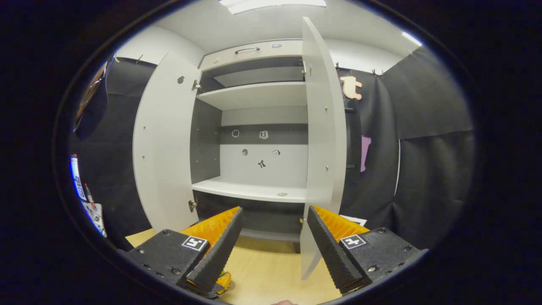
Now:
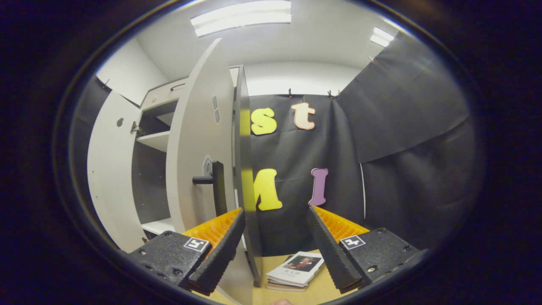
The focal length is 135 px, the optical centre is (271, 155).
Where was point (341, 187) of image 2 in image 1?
[380, 158]
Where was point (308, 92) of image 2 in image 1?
[354, 68]
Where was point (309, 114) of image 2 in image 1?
[356, 87]
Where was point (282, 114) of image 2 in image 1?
hidden
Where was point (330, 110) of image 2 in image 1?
[374, 86]
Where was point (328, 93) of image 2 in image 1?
[372, 71]
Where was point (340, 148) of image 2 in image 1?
[383, 122]
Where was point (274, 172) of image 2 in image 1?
hidden
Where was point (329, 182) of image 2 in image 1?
[371, 152]
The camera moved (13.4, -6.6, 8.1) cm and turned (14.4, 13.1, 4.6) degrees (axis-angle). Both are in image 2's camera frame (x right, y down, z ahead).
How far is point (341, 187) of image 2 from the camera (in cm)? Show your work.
Match in image 1: (380, 158)
Lens distortion: too large to triangulate
Estimated depth ≈ 80.6 cm
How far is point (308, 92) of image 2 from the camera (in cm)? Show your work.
Match in image 1: (354, 68)
Lens distortion: too large to triangulate
Estimated depth ≈ 109.9 cm
